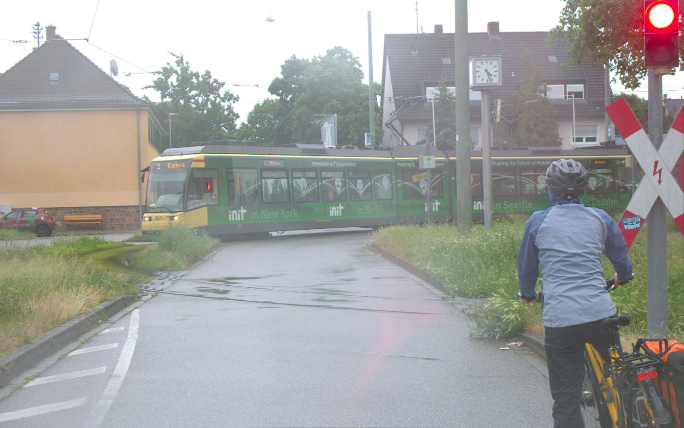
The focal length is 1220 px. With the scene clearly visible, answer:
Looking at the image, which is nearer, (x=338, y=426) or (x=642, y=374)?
(x=642, y=374)

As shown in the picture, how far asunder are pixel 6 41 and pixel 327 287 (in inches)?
439

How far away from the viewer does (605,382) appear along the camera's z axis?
608 centimetres

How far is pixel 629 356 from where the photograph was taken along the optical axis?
6224mm

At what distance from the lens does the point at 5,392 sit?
29.2ft

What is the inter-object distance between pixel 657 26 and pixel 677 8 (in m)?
4.04

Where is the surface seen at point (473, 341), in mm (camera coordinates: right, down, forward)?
(1325, 1291, 12074)

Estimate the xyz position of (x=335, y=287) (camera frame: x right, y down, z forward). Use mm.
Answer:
(-65, 1231, 19437)

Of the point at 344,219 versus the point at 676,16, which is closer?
the point at 676,16

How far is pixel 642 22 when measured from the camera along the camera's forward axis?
35.0 meters

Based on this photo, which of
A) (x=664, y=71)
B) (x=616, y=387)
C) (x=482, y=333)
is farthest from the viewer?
(x=664, y=71)

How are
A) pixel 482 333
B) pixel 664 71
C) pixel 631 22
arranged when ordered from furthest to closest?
pixel 664 71
pixel 631 22
pixel 482 333

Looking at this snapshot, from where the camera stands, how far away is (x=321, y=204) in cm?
4549

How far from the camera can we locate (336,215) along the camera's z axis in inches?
1822

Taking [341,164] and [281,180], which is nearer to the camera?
[281,180]

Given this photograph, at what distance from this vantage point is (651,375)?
535 cm

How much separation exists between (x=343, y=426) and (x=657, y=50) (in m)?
31.6

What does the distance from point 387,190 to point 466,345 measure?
1466 inches

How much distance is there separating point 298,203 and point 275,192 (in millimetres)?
1372

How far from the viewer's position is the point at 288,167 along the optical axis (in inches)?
1731

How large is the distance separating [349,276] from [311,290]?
133 inches

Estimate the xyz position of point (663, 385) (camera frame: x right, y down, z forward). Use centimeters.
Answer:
(142, 77, 537)

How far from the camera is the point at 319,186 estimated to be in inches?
1788
